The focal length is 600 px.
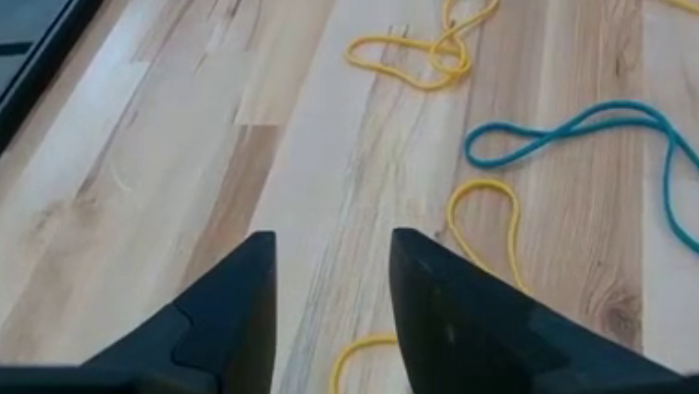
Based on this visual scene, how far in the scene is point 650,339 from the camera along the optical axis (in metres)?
0.228

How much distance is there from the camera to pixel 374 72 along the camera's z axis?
1.119ft

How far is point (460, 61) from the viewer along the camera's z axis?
327 mm

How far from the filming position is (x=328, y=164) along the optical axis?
0.314 metres

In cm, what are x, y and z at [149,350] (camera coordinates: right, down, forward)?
(-2.1, 1.6, 6.3)

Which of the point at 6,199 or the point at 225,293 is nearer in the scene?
the point at 225,293

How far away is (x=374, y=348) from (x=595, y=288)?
0.089m

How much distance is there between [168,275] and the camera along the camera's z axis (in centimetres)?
30.5

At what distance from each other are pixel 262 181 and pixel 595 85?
0.563ft

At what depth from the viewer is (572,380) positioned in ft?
0.201

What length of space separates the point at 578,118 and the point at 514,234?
0.066 meters

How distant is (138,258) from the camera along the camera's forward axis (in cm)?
31.7

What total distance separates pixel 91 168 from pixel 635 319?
0.310 meters

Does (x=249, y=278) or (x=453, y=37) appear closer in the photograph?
(x=249, y=278)

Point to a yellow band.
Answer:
[372,380]

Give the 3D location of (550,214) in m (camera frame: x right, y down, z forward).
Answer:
(0.084, 0.007, 0.264)

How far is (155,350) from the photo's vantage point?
0.063 m

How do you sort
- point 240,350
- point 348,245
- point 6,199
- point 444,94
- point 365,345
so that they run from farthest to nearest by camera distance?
1. point 6,199
2. point 444,94
3. point 348,245
4. point 365,345
5. point 240,350
